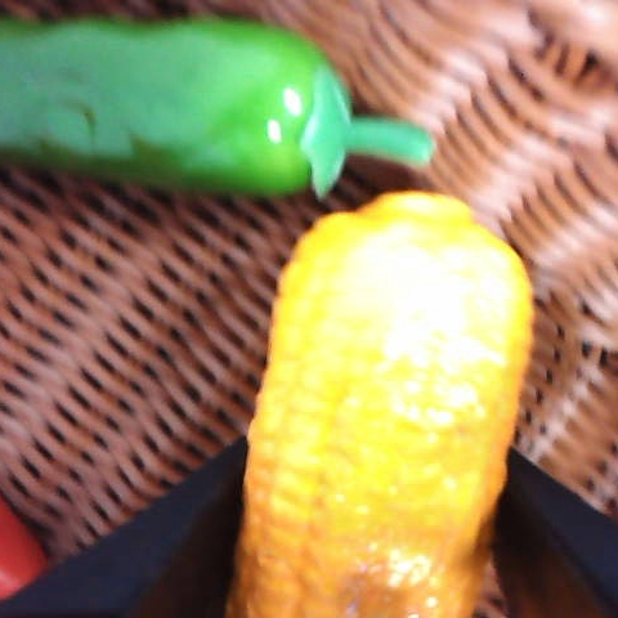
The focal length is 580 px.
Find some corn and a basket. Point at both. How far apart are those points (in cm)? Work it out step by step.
Corn: at (388, 413), depth ~ 8.4 cm
Basket: at (613, 193), depth ~ 10.2 cm
Difference across the image ~ 5.3 cm
Depth difference = 10.2 - 8.4 = 1.8 cm
Straight-line distance = sqrt(difference across the image**2 + depth difference**2) = sqrt(5.3**2 + 1.8**2) = 5.6 cm
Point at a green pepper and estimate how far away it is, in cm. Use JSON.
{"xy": [138, 103], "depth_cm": 10.4}
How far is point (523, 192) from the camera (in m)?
0.113
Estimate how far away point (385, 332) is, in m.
0.085
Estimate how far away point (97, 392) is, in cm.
14.1
